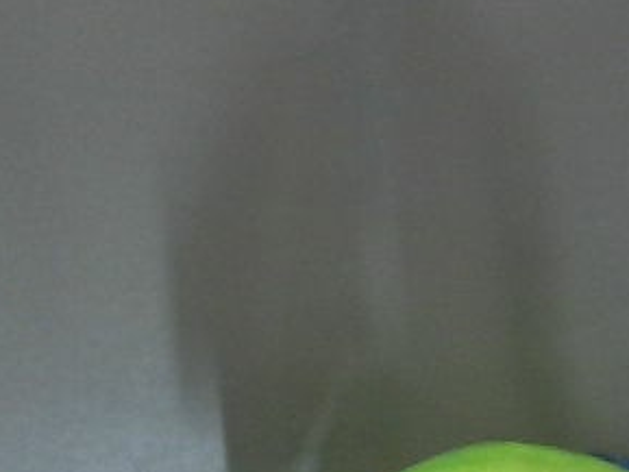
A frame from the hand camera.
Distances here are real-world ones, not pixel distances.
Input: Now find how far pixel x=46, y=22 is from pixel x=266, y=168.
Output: 4.0cm.
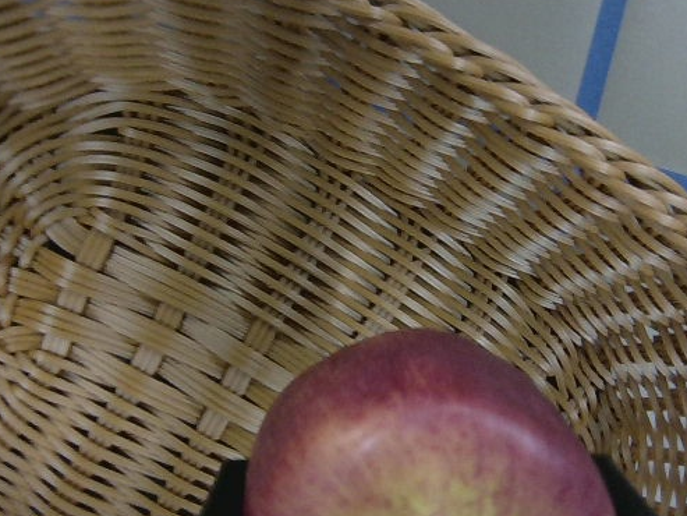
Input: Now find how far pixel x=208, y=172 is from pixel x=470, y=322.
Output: 11.0cm.
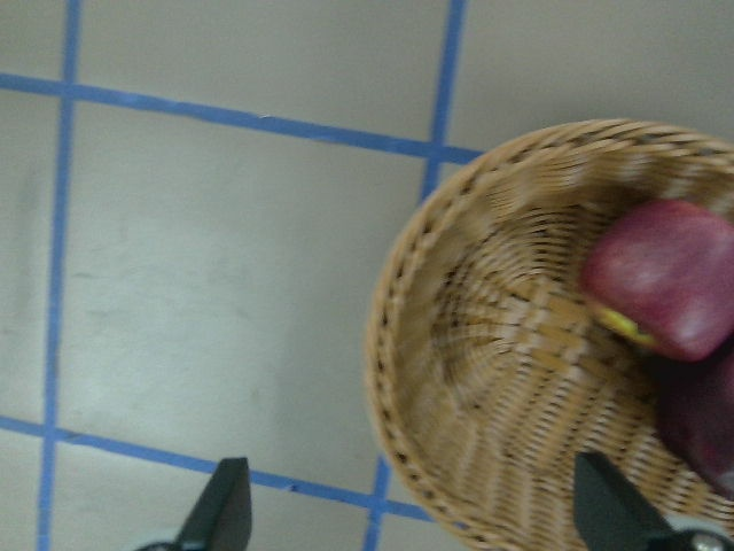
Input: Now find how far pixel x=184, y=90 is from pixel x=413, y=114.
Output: 14.5cm.
